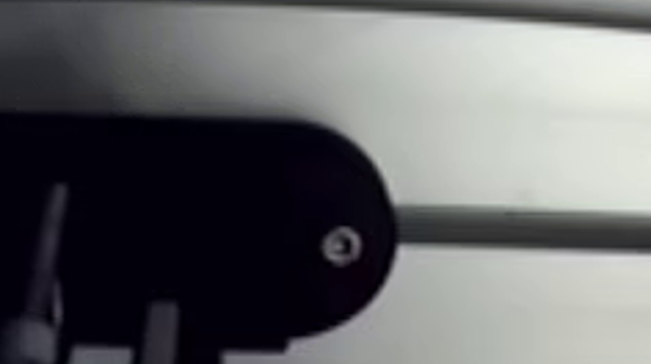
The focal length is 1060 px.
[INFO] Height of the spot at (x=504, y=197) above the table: 0.0 centimeters
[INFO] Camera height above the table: 19.4 centimeters
